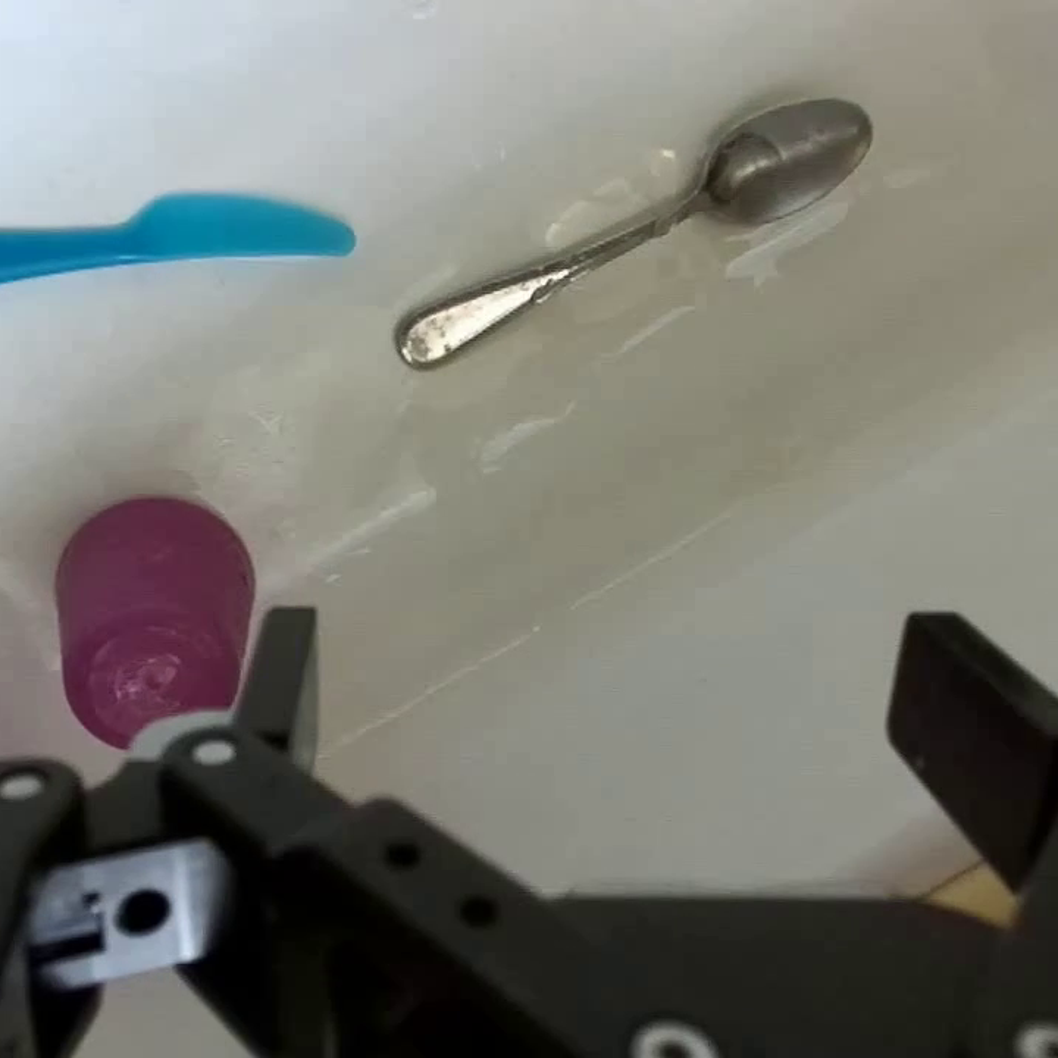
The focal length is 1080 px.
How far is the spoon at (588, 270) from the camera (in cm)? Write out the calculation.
True span ≈ 19.2 cm
Opposite edges: (415, 370), (864, 113)
Span in pixels = sqrt((864 - 415)^2 + (370 - 113)^2) = 517 px
Distance from the camera = focal length * true span / span in pixels = 1080 * 19.2 / 517 = 40.1 cm
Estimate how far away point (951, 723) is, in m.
0.143
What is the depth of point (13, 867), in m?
0.095
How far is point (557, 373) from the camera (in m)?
0.438
